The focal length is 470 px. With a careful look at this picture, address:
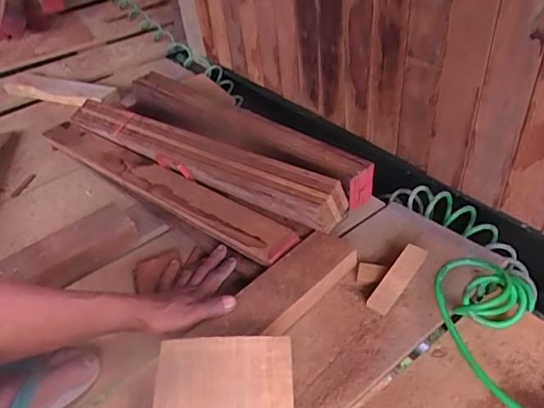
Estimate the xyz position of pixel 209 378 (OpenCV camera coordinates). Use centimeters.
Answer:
(-6.8, 19.1, 50.9)

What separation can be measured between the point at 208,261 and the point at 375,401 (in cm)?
28.1

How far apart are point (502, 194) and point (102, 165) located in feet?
2.157

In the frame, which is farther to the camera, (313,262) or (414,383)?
(313,262)

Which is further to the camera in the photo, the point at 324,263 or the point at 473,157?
the point at 473,157

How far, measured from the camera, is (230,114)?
87.8 centimetres

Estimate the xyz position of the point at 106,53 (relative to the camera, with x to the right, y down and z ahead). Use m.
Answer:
(-0.453, -0.411, 1.274)

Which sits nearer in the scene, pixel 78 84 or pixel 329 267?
pixel 329 267

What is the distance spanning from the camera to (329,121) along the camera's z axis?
928mm

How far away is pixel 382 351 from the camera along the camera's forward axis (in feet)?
1.851

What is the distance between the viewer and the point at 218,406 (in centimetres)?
49.5

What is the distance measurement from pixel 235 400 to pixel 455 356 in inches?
10.31

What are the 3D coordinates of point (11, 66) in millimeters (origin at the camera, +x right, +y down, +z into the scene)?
(-691, -363, 1235)

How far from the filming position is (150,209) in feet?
2.558

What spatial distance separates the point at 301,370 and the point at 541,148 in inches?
16.41

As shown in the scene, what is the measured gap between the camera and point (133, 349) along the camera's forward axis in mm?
595

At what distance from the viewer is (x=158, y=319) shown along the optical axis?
0.547 metres

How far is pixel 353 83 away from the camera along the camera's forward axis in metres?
0.800

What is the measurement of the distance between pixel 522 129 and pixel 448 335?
0.285 metres

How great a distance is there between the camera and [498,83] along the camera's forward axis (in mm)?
609

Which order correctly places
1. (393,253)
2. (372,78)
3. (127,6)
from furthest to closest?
(127,6), (372,78), (393,253)

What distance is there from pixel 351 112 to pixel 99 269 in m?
0.510

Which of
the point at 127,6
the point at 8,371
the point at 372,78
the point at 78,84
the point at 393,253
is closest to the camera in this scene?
the point at 8,371
